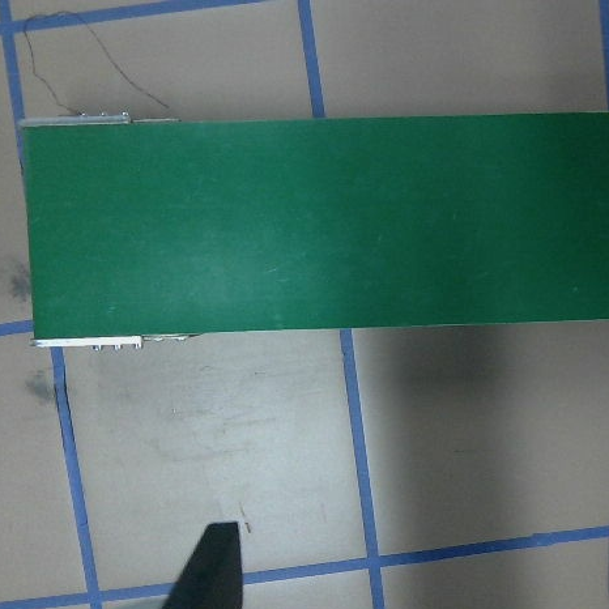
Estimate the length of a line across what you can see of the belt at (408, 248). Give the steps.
Physical size ≈ 15.0 cm
Edge pixels: (405, 118), (411, 325)
Size in the image = √((411 − 405)² + (325 − 118)²) = 207 px
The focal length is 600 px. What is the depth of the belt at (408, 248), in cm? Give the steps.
Distance from the camera = focal length × physical size ÷ size in the image = 600 × 15.0 ÷ 207 = 43.5 cm
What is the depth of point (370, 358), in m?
0.511
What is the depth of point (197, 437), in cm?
51.4
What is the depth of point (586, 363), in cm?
51.4
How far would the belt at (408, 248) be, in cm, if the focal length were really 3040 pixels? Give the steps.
Distance from the camera = focal length × physical size ÷ size in the image = 3040 × 15.0 ÷ 207 = 220.3 cm
